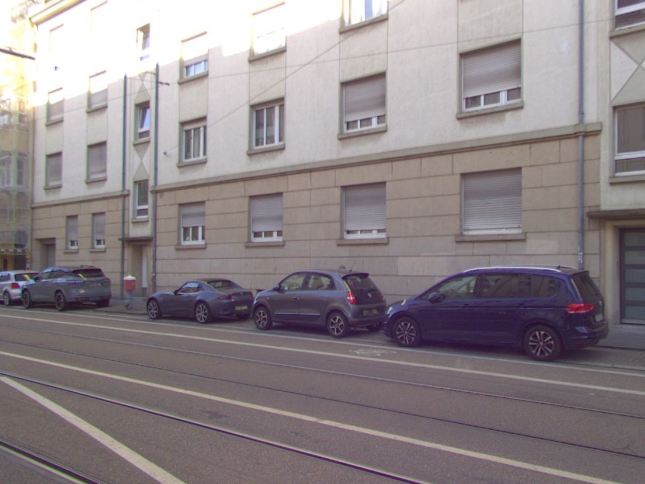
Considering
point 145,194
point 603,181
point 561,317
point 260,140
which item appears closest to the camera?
point 561,317

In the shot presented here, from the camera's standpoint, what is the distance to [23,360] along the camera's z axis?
945 centimetres

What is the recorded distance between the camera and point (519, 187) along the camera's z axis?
1472 cm

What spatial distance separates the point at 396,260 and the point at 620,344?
22.3 feet

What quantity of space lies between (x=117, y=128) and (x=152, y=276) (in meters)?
7.12

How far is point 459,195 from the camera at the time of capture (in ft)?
51.3

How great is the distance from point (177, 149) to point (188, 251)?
409 cm

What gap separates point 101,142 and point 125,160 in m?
2.33

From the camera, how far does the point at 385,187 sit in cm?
1730

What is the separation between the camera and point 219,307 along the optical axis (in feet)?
53.4

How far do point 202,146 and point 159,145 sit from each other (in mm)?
2564

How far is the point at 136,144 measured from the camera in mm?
25491

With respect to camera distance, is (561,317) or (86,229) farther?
(86,229)

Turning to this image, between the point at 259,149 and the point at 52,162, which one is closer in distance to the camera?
the point at 259,149

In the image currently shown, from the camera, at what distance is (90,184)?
27.9 metres

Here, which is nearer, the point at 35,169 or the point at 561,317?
the point at 561,317

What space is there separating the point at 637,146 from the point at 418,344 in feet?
30.7

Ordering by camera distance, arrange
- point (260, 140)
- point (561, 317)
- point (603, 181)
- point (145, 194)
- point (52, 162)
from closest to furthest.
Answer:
point (561, 317) → point (603, 181) → point (260, 140) → point (145, 194) → point (52, 162)

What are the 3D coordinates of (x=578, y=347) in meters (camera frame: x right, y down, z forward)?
(4.41, 1.76, 9.88)

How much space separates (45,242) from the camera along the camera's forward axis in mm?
31308

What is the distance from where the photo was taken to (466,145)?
15389 mm

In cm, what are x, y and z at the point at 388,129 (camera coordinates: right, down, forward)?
(195, -322, 1717)

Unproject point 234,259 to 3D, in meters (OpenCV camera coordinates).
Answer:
(-3.16, 0.62, 21.19)
